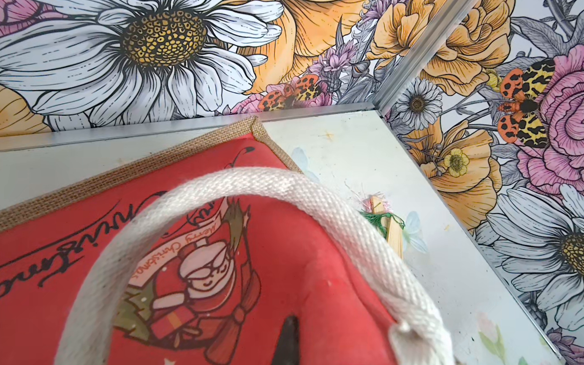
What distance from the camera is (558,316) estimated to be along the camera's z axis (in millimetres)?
576

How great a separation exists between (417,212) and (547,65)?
0.35 m

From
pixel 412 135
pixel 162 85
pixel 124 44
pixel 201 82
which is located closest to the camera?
pixel 124 44

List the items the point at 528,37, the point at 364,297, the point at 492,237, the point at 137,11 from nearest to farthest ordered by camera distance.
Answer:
the point at 364,297 → the point at 137,11 → the point at 528,37 → the point at 492,237

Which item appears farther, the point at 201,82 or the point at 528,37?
the point at 528,37

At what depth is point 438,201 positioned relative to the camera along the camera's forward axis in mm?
630

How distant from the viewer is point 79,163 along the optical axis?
380mm

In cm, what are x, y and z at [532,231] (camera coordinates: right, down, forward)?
(50.7, 9.6, 57.9)

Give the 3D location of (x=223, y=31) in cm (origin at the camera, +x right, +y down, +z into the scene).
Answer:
(-9.6, -20.0, 40.0)

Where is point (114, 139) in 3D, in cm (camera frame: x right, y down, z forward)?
(-25.4, -5.8, 41.9)

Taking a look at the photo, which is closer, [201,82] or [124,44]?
[124,44]

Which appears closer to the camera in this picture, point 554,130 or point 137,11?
point 137,11

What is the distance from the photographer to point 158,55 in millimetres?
384

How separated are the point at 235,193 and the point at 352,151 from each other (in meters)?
0.52

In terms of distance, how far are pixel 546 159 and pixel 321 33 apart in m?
0.49

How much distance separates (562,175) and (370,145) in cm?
36.8

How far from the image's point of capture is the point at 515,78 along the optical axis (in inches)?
21.50

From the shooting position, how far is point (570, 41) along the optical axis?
1.548 ft

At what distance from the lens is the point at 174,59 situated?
15.75 inches

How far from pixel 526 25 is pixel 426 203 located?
0.37 metres

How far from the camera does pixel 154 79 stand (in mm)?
410

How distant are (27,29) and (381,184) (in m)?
0.56

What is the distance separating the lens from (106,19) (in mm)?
322
